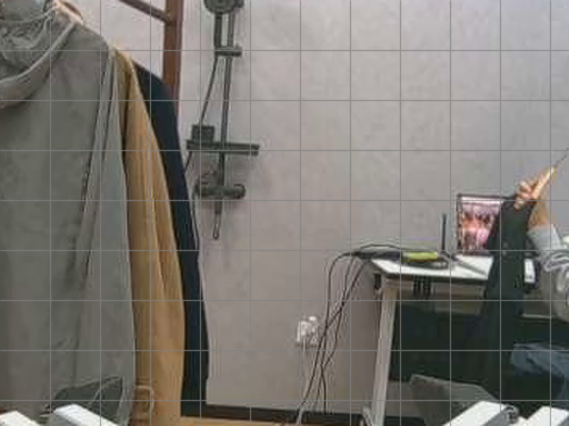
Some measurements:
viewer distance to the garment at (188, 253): 1.13m
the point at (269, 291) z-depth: 2.51m
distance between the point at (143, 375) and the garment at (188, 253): 0.25m
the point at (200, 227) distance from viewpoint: 2.45m
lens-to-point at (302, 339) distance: 2.52m
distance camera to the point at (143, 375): 0.98m
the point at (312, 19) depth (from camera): 2.45m
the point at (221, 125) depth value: 2.42m
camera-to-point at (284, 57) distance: 2.46m
